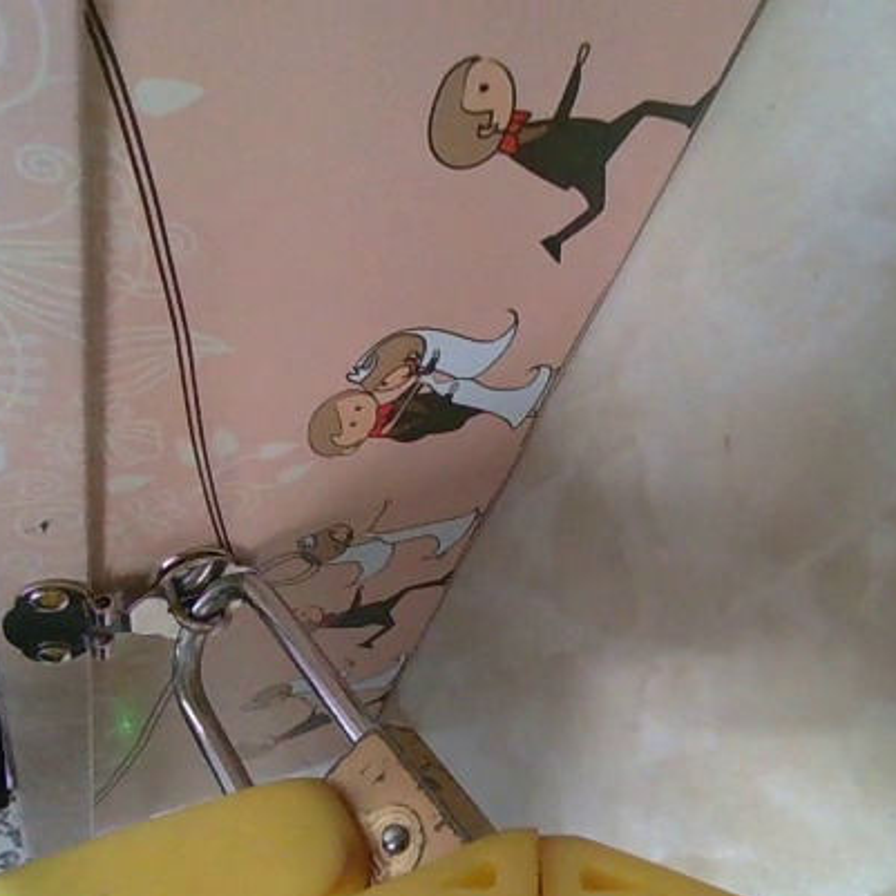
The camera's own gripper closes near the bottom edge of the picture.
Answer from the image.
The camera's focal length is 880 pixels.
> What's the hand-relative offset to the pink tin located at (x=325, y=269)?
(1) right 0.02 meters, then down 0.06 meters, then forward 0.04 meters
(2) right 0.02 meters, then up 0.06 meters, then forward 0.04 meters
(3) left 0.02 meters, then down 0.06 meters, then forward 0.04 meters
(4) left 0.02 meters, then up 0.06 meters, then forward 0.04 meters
(4) left 0.02 meters, then up 0.06 meters, then forward 0.04 meters
